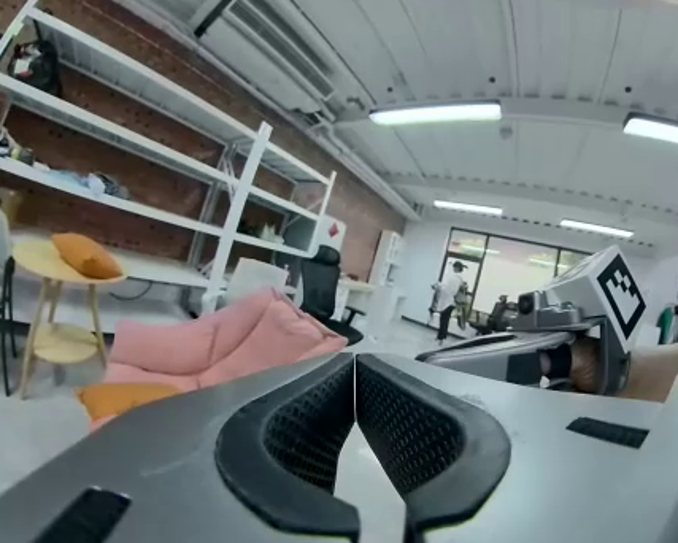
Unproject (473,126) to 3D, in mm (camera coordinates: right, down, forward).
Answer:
(1586, -1669, 2241)

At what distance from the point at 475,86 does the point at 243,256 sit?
3112 millimetres

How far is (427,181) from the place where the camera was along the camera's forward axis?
4.061m

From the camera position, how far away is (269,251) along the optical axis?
3072 mm

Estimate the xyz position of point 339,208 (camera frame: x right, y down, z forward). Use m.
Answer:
(-0.003, -1.090, 4.066)

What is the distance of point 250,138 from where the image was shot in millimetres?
1928

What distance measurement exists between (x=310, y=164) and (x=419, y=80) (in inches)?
74.80

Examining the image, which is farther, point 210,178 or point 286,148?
point 286,148

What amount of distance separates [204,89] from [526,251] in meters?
6.568

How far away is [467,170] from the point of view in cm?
334.8

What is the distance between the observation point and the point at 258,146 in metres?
1.846

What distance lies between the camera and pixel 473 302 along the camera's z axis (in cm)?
530.6

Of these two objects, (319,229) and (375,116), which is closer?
(375,116)

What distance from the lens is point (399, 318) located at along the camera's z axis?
5911 millimetres

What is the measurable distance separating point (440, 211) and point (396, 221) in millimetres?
1264

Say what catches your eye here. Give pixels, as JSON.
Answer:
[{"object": "cushion", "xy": [130, 397]}]

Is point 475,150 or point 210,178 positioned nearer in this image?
point 210,178

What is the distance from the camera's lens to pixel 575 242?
3.981 m
